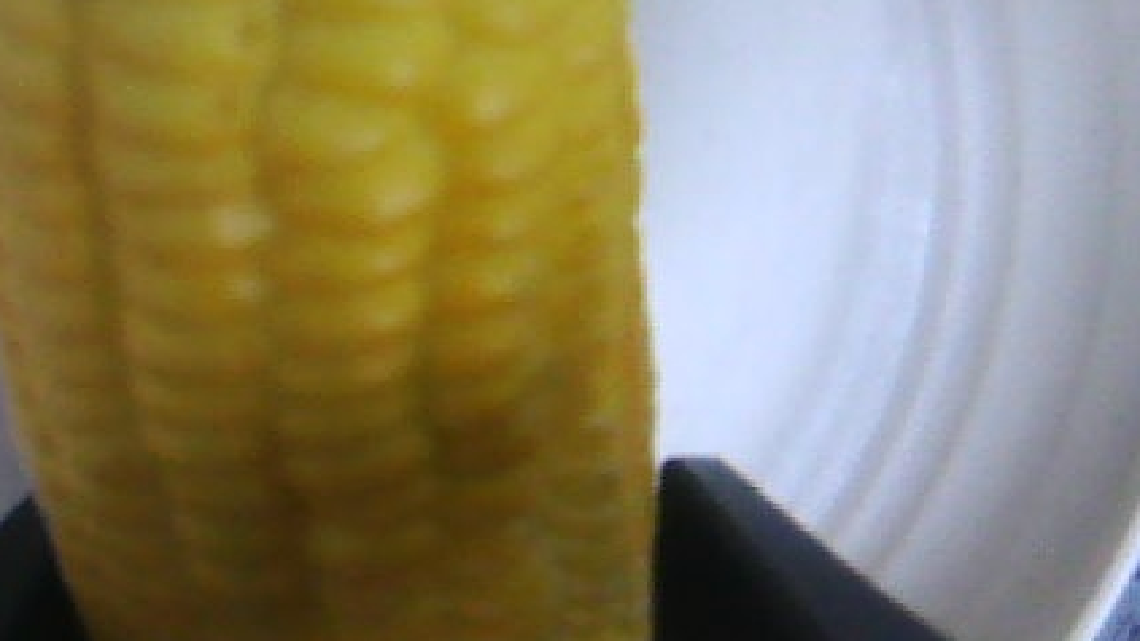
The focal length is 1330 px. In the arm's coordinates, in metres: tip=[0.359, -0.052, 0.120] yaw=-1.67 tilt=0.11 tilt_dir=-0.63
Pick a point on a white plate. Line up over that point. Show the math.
White plate: at (896, 171)
Where the gripper would land: (378, 560)
Error right in the picture ≈ 0.064 m
Error up in the picture ≈ 0.025 m
Picture right, in the arm's axes = (cos(yaw), sin(yaw)) = (cos(-1.67), sin(-1.67)) = (-0.099, -0.995)
Picture up, in the arm's axes = (-sin(yaw), cos(yaw)) = (0.995, -0.099)
Move = error right × picture right + error up × picture up = 0.064 × (-0.099, -0.995) + 0.025 × (0.995, -0.099) = (0.019, -0.066) m
New position = tip + move = (0.359, -0.052) + (0.019, -0.066) = (0.378, -0.118) m
Distance to move = √(0.019² + (-0.066)²) = 0.069 m
Already lined up (within 0.02 m)? 0.069 ≥ 0.02, so no
